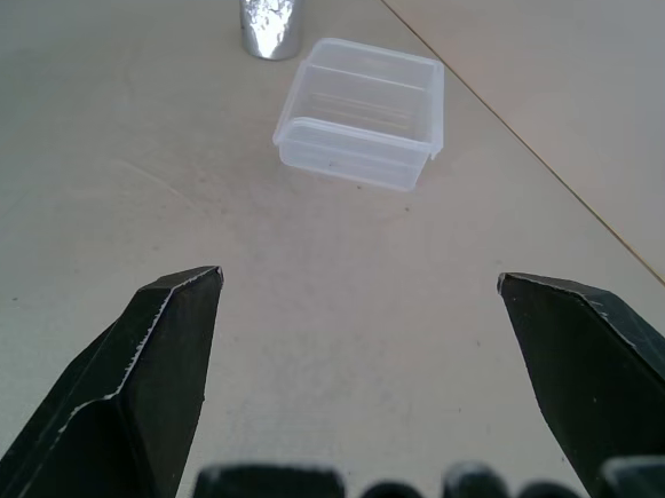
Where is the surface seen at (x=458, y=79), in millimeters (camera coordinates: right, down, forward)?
(116, -157, 415)

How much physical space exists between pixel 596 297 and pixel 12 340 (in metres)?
0.25

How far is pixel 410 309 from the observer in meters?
0.27

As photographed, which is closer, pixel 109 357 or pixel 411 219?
pixel 109 357

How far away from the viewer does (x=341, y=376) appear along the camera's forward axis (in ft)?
0.77

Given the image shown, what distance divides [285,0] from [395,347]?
27.2 centimetres

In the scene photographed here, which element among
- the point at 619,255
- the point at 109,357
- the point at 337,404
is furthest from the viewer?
the point at 619,255

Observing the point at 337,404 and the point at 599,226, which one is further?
the point at 599,226

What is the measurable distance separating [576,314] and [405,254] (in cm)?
21.1

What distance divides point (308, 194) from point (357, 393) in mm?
136

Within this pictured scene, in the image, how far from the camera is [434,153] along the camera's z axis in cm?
29.6

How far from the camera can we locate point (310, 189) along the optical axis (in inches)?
12.13

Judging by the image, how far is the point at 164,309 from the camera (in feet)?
0.24

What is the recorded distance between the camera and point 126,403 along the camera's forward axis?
60mm

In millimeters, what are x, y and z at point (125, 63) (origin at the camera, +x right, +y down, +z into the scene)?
(-167, -150, 356)

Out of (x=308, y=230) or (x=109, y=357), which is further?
(x=308, y=230)

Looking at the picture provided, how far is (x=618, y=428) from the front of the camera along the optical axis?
69 mm

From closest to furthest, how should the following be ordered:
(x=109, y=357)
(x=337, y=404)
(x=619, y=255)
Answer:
(x=109, y=357) → (x=337, y=404) → (x=619, y=255)

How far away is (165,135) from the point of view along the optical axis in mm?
317

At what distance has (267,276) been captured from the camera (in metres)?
0.26

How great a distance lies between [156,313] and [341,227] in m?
0.23

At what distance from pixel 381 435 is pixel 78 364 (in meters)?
0.18

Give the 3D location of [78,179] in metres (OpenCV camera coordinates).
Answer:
(-0.162, -0.045, 0.282)
